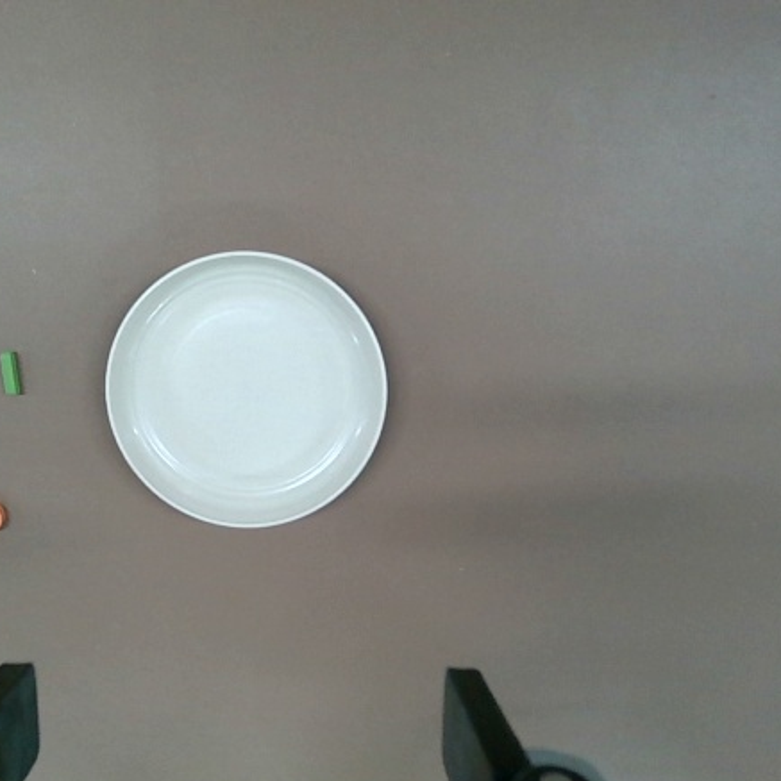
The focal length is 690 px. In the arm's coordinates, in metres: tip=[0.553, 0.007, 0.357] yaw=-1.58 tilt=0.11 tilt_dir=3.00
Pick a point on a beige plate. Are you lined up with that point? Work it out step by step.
Beige plate: pixel (247, 388)
Going straight down, the gripper lands at: (279, 405)
Gap right in the image ≈ -0.023 m
Gap up in the image ≈ 0.013 m
Image right, in the arm's axes = (cos(yaw), sin(yaw)) = (cos(-1.58), sin(-1.58)) = (-0.009, -1.000)
Image up, in the arm's axes = (-sin(yaw), cos(yaw)) = (1.000, -0.009)
Move = gap right × image right + gap up × image up = -0.023 × (-0.009, -1.000) + 0.013 × (1.000, -0.009) = (0.013, 0.023) m
New position = tip + move = (0.553, 0.007) + (0.013, 0.023) = (0.566, 0.030) m
Length of the move = √(0.013² + 0.023²) = 0.026 m
Lined up (within 0.02 m)? 0.026 ≥ 0.02, so no
